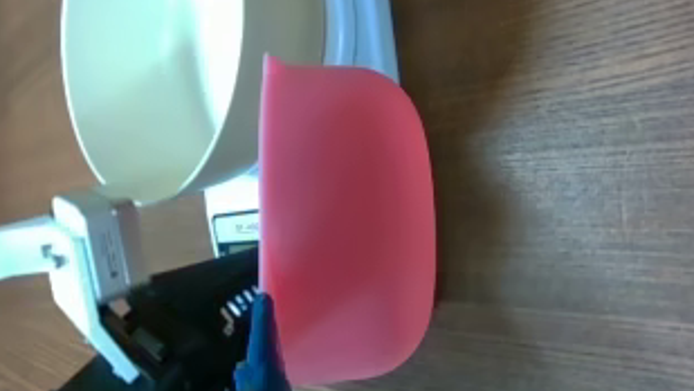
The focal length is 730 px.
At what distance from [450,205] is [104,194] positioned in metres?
0.153

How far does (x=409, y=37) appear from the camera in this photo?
0.346 meters

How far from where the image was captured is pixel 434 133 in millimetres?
340

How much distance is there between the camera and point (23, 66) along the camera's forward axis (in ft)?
2.290

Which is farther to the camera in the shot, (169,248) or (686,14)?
(169,248)

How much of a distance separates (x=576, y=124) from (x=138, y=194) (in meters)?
0.199

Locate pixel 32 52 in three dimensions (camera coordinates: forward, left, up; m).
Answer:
(0.682, 0.308, 0.140)

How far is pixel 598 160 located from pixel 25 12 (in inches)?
23.49

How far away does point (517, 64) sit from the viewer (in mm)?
307

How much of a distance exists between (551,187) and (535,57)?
5.3cm

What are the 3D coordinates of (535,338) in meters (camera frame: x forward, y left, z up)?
(0.311, -0.077, -0.059)

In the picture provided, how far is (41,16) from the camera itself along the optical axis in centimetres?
65.8

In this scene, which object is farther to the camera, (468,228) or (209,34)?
(209,34)

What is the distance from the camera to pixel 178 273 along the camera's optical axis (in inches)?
13.33

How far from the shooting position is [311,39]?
311mm

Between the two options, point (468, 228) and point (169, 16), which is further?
point (169, 16)

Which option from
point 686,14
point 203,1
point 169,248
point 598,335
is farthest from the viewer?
point 169,248

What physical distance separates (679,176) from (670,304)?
0.151 feet

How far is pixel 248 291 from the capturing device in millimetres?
343

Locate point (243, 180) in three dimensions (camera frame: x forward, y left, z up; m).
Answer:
(0.404, 0.058, 0.008)

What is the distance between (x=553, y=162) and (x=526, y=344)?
0.078m

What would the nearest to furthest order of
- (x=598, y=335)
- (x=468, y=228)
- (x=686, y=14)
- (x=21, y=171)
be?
(x=686, y=14) → (x=598, y=335) → (x=468, y=228) → (x=21, y=171)

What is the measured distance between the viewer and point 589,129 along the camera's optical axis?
0.287 m
